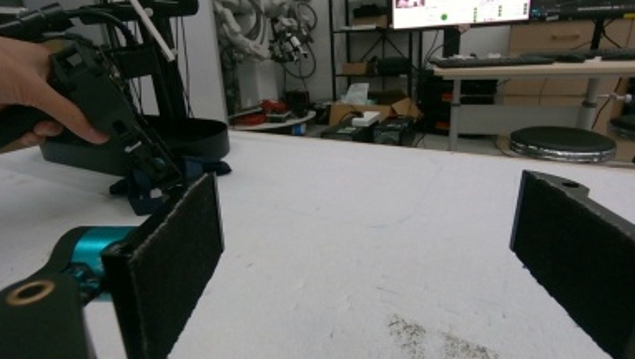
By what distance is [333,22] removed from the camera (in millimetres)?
3381

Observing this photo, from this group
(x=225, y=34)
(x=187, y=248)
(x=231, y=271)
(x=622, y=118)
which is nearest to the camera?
(x=187, y=248)

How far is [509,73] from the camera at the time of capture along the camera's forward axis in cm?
126.2

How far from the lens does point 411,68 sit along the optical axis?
296.5 centimetres

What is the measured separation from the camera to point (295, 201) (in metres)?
0.323

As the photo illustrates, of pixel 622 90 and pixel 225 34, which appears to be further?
pixel 225 34

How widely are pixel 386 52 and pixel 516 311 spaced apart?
341.5cm

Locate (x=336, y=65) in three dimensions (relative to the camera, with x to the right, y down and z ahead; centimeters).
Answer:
(18.9, -111.3, 351.8)

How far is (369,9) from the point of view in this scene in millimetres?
3150

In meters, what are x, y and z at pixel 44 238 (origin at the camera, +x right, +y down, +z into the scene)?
(-0.214, 0.046, 0.288)

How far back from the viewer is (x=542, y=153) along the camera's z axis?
1.115 m

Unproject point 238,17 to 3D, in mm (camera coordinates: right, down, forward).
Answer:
(-621, -1279, 2852)

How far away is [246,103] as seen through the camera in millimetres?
3146

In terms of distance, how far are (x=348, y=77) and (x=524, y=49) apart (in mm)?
1583

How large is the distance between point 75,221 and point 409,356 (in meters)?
0.293

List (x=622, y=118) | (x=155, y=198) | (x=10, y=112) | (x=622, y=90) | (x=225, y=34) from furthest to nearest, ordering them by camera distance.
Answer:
(x=225, y=34), (x=622, y=90), (x=622, y=118), (x=155, y=198), (x=10, y=112)

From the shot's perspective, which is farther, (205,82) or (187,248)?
(205,82)

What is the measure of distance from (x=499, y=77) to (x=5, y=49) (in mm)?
1386

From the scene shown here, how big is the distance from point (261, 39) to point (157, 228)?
10.135ft

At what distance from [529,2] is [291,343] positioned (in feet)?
5.932

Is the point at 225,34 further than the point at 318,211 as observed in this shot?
Yes

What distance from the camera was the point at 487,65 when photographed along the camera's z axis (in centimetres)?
137.7

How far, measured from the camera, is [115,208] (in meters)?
0.334
